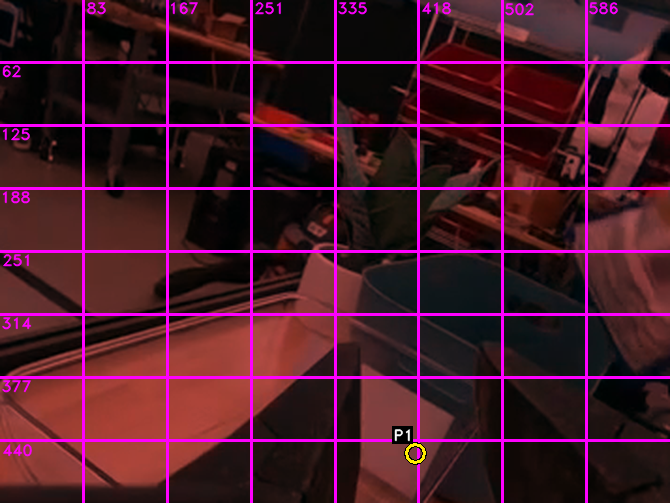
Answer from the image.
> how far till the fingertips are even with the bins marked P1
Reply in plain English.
Around 24.0 cm forward.
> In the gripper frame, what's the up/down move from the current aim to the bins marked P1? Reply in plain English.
A correction of 19.5 cm down.
